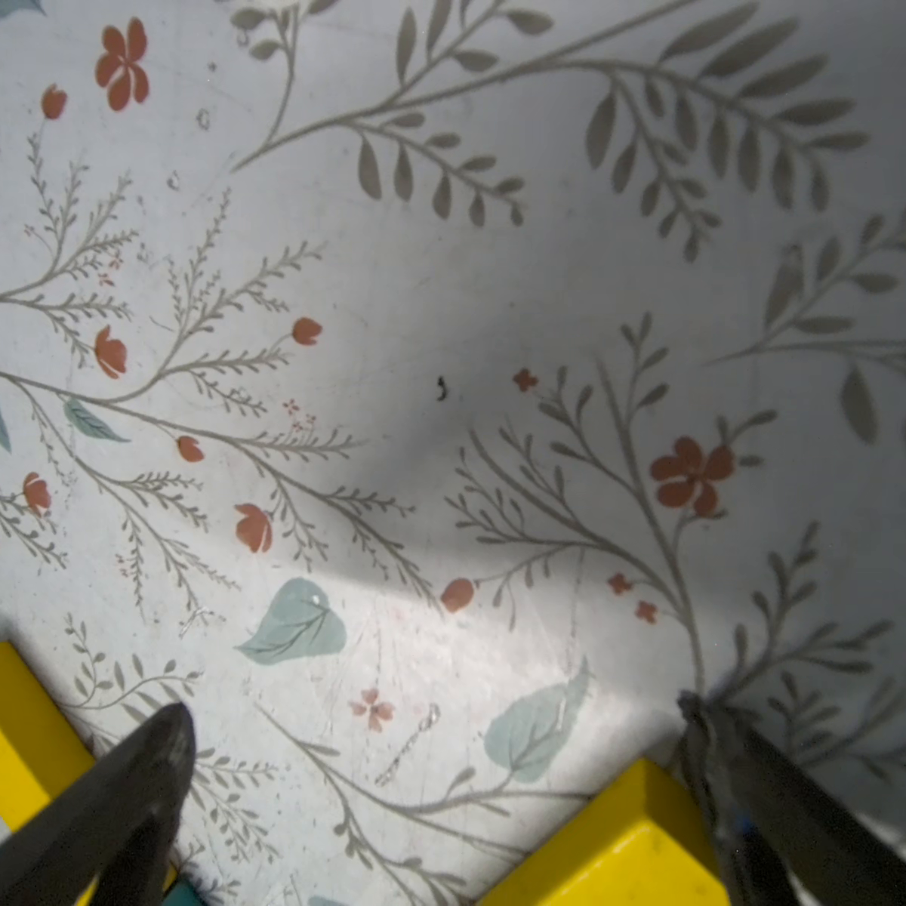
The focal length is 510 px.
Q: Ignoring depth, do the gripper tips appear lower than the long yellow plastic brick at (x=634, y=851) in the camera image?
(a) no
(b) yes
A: (a)
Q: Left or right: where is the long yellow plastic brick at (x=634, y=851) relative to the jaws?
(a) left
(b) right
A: (b)
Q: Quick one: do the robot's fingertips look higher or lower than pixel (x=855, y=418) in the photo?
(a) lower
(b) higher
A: (a)
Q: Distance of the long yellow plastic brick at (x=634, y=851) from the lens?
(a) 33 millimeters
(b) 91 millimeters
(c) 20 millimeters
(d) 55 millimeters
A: (b)
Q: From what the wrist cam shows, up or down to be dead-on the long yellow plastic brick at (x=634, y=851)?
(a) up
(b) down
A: (b)
